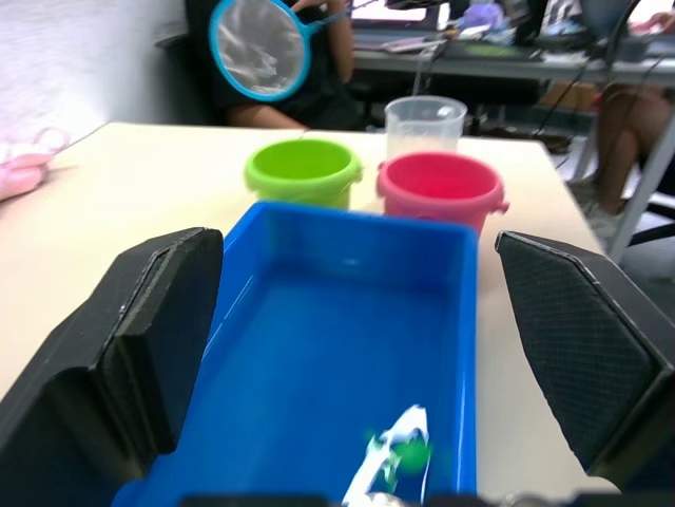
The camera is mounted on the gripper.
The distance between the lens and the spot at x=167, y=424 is 66 millimetres.
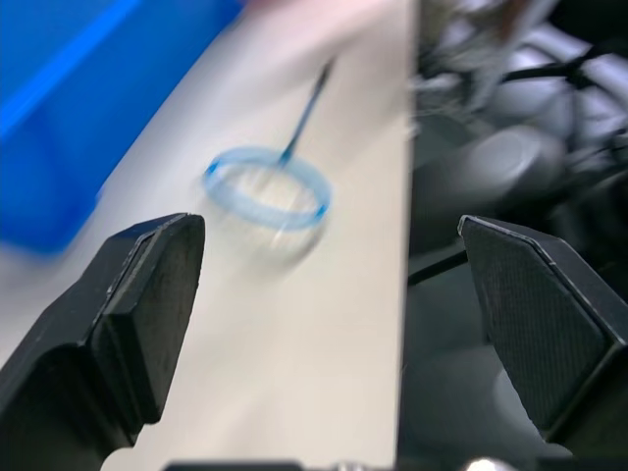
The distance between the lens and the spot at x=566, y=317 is 62 millimetres.
